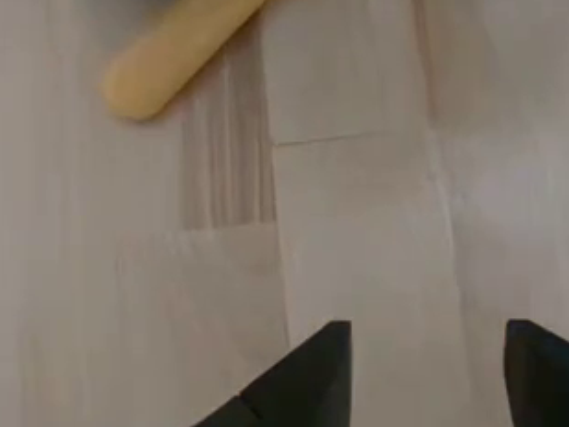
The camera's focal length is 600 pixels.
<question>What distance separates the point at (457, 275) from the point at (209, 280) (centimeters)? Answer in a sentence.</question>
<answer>The point at (457, 275) and the point at (209, 280) sit about 6.7 cm from each other.</answer>
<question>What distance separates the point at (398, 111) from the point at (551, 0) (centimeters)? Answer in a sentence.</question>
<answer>The point at (398, 111) and the point at (551, 0) sit about 5.3 cm from each other.</answer>
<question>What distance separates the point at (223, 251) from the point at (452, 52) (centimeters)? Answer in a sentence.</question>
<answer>The point at (223, 251) and the point at (452, 52) sit about 8.4 cm from each other.</answer>
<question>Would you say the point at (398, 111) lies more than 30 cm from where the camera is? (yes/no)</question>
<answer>No.</answer>
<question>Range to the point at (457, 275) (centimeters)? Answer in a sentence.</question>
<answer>The point at (457, 275) sits 15.3 cm from the camera.</answer>
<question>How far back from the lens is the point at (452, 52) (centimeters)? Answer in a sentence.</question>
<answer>In camera coordinates, the point at (452, 52) has a depth of 16.4 cm.</answer>
